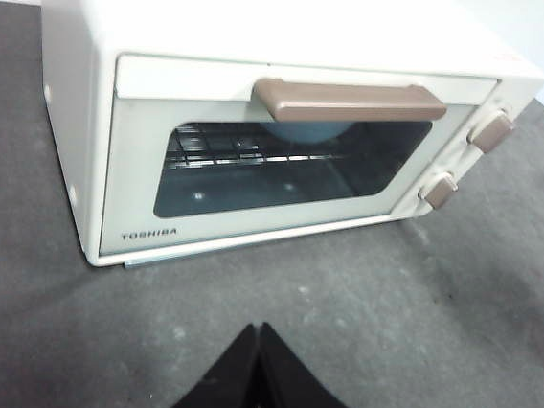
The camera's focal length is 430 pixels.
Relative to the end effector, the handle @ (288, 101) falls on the right.
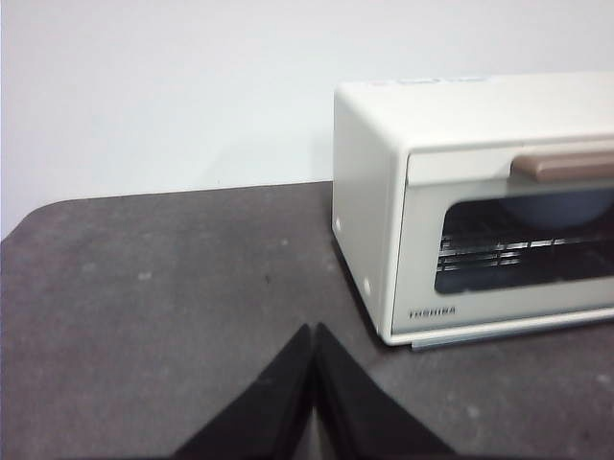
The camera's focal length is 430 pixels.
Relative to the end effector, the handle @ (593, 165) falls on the right.
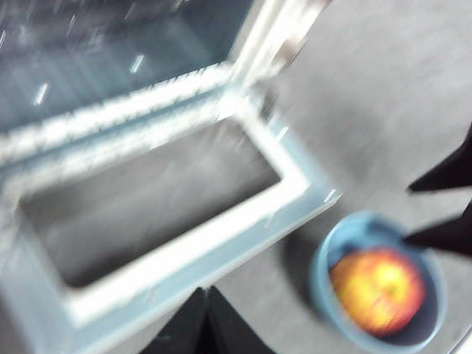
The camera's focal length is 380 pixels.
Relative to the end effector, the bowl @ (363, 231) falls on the right.
